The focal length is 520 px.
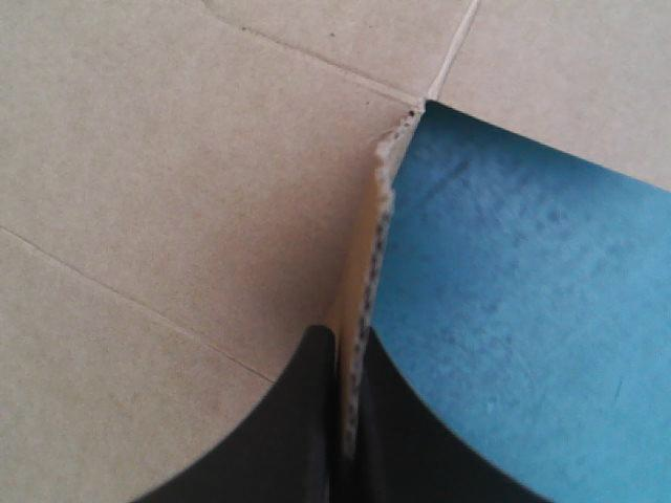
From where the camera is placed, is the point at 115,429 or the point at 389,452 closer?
the point at 389,452

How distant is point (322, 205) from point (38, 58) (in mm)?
123

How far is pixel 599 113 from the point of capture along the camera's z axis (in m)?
0.181

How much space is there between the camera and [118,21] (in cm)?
19.6

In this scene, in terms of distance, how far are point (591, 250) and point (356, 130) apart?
0.098 metres

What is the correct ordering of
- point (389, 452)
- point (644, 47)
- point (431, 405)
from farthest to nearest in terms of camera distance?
point (431, 405), point (644, 47), point (389, 452)

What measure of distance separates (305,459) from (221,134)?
14.9 cm

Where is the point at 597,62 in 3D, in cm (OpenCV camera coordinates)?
(9.0, -5.6, 17.9)

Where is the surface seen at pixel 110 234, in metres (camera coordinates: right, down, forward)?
(-0.089, 0.003, 0.207)

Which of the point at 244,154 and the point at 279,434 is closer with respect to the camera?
the point at 279,434

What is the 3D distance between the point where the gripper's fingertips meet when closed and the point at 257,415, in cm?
4.4

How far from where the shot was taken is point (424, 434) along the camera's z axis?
0.251 feet

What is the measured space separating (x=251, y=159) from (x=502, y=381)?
0.426 ft

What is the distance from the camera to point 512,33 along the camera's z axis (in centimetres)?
18.1

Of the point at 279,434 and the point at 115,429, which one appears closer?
the point at 279,434

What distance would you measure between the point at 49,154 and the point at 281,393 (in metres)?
0.166

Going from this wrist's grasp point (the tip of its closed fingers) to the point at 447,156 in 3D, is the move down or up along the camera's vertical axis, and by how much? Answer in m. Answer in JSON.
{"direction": "up", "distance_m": 0.058}

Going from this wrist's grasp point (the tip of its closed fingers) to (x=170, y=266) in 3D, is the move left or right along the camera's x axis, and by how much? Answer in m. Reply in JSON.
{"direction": "left", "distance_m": 0.066}

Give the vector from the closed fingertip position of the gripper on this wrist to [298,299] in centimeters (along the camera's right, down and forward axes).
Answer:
(-1.5, -0.4, 7.9)

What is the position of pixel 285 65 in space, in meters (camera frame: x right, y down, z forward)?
(-0.018, -0.060, 0.191)

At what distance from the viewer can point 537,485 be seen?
0.207 metres

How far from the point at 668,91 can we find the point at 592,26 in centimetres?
3.4

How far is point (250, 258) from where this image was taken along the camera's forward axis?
0.202 metres

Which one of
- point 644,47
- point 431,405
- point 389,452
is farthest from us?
point 431,405

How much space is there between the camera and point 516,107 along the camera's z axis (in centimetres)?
18.4

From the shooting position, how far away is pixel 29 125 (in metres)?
0.205

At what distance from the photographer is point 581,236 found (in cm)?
19.2
